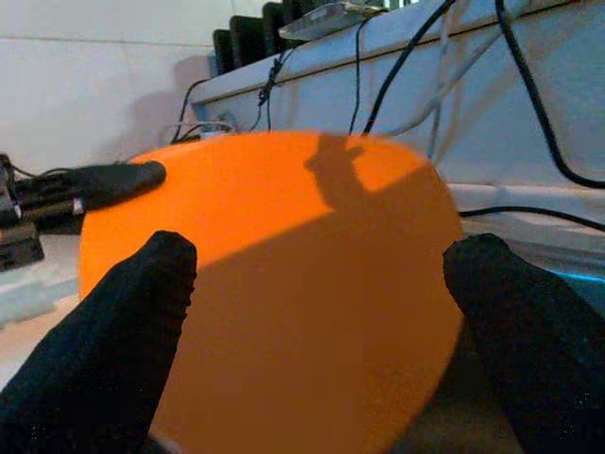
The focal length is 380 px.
Q: Say how far the spot at column 509, row 304 is from the spot at column 262, row 80. Report lengths in meters.
A: 0.637
Q: Between the spot at column 149, row 316 and the spot at column 320, row 153, how much farther out is the latter in meters?
A: 0.209
Q: Quick one: the spot at column 509, row 304 or the spot at column 262, row 80, which is farther out from the camera?
A: spot at column 262, row 80
